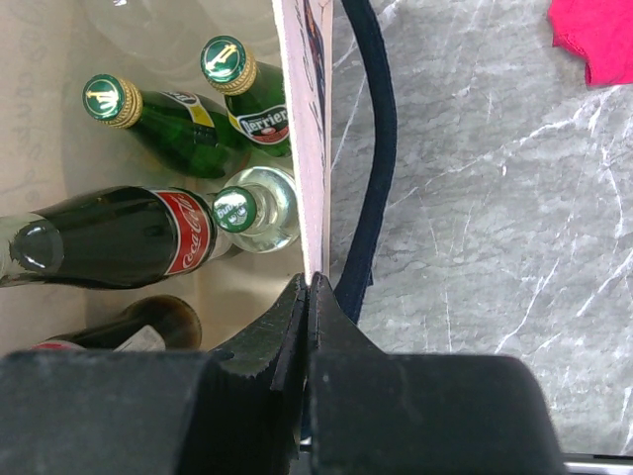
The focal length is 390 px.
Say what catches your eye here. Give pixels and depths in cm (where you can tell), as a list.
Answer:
- navy handle (381, 148)
- dark bottle shoulder (159, 319): 25.3 cm
- bag (302, 119): 14.2 cm

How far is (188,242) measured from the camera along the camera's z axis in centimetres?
24.6

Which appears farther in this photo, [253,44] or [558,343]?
[558,343]

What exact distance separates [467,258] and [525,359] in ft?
0.379

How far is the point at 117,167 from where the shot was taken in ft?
0.929

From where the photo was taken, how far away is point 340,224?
39.0 cm

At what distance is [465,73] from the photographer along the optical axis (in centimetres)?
36.8

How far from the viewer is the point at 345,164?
385mm

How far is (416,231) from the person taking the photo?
1.254ft

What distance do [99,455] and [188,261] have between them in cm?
23.5

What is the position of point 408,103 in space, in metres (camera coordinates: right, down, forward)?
(0.082, -0.127, 0.375)

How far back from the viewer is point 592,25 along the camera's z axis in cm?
33.7

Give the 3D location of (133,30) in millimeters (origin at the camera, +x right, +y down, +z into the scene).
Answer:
(-121, -130, 244)

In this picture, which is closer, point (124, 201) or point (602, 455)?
point (124, 201)

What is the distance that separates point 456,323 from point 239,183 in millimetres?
259

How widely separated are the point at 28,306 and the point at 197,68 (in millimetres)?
191

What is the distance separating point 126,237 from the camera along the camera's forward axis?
0.200 meters
